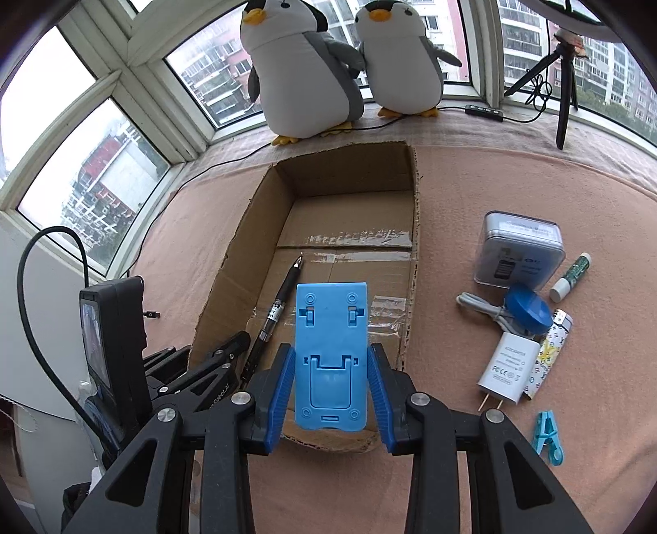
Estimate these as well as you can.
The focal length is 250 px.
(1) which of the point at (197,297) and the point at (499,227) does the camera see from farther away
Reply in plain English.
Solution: Checking the point at (197,297) against the point at (499,227), the farther from the camera turns out to be the point at (197,297).
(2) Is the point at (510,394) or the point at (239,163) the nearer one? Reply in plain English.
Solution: Of the point at (510,394) and the point at (239,163), nearest the camera position is the point at (510,394).
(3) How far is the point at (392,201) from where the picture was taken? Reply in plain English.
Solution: The camera's distance to the point at (392,201) comes out to 26.1 cm.
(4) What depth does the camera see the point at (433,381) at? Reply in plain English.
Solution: In camera coordinates, the point at (433,381) has a depth of 17.9 cm.
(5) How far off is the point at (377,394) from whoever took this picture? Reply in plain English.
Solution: The point at (377,394) is at a depth of 9.1 cm.
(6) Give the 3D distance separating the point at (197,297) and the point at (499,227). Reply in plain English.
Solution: Measured in 3D, the distance from the point at (197,297) to the point at (499,227) is 34.3 cm.
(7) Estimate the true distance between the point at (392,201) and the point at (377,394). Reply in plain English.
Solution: The Euclidean distance from the point at (392,201) to the point at (377,394) measures 22.2 cm.
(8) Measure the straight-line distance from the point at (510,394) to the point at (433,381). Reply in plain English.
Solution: The distance separating the point at (510,394) and the point at (433,381) is roughly 6.5 cm.
